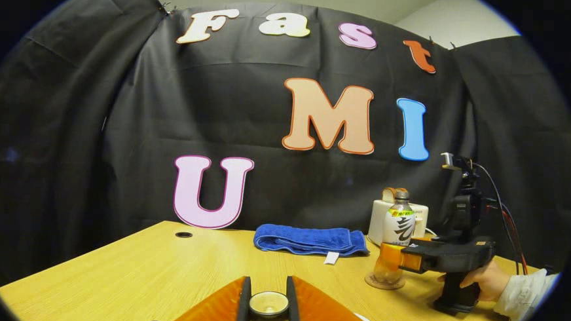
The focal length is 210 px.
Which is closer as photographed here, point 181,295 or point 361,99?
point 181,295

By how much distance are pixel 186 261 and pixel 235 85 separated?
2.354ft

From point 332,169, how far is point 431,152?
19.65 inches

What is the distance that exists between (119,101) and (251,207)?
764mm

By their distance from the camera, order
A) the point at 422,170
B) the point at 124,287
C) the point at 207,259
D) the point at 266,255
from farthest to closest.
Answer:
the point at 422,170 → the point at 266,255 → the point at 207,259 → the point at 124,287

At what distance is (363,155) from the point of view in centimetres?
77.3

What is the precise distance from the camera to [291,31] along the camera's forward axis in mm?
802

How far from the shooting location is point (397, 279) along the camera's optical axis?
1.035ft

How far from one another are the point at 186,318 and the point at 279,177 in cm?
70.5

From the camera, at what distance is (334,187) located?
769 mm

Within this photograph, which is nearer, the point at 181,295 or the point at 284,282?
the point at 181,295

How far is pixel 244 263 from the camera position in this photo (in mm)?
414

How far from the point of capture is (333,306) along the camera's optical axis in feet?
0.273

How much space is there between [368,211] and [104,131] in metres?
1.116

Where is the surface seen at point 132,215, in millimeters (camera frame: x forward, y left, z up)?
(633, 597, -223)

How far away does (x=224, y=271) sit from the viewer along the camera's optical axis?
356 mm

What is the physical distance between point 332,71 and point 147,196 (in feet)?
3.088

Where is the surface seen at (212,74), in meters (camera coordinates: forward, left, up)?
(0.781, 0.296, 0.423)

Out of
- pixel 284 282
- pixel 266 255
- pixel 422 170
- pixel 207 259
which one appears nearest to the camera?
pixel 284 282

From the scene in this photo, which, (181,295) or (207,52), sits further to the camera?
(207,52)

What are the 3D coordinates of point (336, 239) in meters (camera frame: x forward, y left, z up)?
(0.585, -0.162, -0.269)

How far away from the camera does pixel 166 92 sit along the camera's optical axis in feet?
2.529

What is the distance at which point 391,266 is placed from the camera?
31.5cm
